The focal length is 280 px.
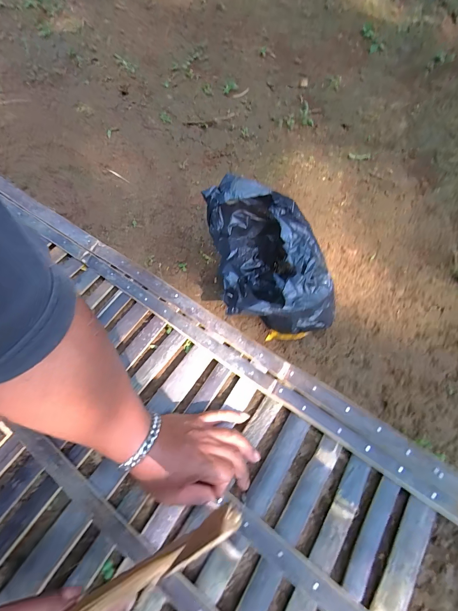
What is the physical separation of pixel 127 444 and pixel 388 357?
37.3 centimetres

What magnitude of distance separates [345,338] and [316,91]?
65.0 cm

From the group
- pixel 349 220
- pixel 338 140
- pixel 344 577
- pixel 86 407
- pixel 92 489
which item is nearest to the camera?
pixel 86 407

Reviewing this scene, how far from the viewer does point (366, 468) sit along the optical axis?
35.2 cm

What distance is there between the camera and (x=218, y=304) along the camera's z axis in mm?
477

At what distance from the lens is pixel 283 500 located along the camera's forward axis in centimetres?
35.4

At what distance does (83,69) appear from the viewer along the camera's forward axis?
2.880 feet

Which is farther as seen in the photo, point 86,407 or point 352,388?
point 352,388

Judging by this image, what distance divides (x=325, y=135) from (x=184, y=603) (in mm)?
809

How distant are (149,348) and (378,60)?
0.88 metres

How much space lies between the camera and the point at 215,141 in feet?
2.10

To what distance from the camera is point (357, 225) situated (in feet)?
1.73

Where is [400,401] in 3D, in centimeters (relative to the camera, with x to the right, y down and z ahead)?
(23.9, 13.4, 39.6)

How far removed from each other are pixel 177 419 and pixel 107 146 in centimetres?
64.8

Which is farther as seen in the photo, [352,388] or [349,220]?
[349,220]

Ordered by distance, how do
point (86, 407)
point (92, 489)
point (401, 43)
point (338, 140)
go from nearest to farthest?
point (86, 407) → point (92, 489) → point (338, 140) → point (401, 43)

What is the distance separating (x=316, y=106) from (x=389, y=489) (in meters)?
0.76

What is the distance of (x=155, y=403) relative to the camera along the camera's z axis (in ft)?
1.33

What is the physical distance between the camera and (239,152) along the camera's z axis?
2.021 ft

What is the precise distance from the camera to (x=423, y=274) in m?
0.47

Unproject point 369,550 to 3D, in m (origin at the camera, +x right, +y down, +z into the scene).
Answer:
(0.160, 0.280, 0.325)

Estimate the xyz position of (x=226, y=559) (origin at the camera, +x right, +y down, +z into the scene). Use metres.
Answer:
(-0.003, 0.293, 0.327)

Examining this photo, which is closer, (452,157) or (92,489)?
(92,489)
